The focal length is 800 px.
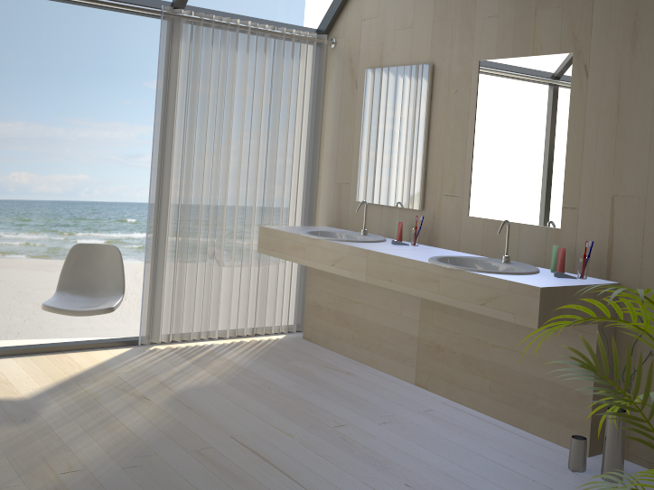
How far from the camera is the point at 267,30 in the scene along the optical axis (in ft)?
17.0

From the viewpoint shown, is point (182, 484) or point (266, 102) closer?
point (182, 484)

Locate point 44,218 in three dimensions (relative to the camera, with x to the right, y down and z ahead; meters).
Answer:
(-5.00, -0.48, 14.52)

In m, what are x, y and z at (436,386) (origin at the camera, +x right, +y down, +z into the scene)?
(0.60, 0.77, 4.44)

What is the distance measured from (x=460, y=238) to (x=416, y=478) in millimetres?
1579

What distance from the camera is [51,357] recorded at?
4738 millimetres

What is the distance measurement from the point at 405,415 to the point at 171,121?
7.49 feet

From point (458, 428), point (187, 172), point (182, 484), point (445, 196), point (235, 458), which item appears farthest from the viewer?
point (187, 172)

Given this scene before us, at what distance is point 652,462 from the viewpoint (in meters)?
3.48

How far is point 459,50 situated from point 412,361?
179cm

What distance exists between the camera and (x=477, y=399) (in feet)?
13.7

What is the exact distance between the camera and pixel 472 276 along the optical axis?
3.63 meters

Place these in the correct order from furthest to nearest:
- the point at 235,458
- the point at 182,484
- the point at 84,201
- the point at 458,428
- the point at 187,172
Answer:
1. the point at 84,201
2. the point at 187,172
3. the point at 458,428
4. the point at 235,458
5. the point at 182,484

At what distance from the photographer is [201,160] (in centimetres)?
507

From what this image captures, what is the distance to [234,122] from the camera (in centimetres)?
520

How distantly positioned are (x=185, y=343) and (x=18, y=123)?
1031 centimetres

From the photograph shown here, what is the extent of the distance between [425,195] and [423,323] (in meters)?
0.75

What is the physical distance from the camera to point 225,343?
532cm

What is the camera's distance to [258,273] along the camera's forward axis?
5.46 m

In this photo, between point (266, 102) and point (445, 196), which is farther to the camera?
point (266, 102)

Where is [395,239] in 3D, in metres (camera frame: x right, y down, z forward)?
(0.42, -0.03, 4.95)

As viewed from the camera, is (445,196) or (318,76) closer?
(445,196)

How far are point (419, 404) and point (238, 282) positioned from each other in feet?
5.36
